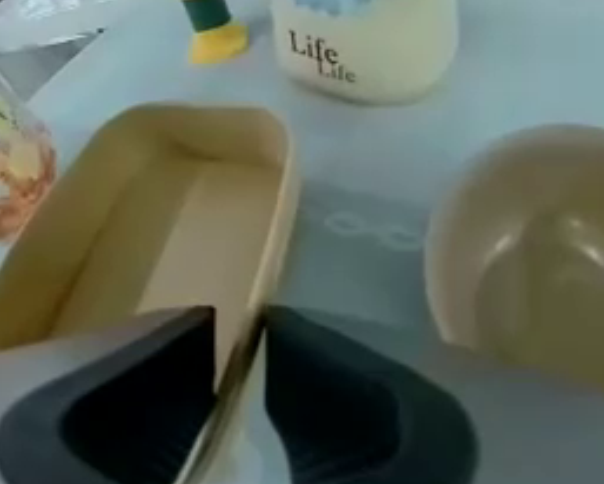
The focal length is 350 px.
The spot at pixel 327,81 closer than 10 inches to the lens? Yes.
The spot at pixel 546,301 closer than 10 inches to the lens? Yes.
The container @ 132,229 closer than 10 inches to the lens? Yes.
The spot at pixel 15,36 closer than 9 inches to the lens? No.
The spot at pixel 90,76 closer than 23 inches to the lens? Yes.
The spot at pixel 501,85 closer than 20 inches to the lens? Yes.
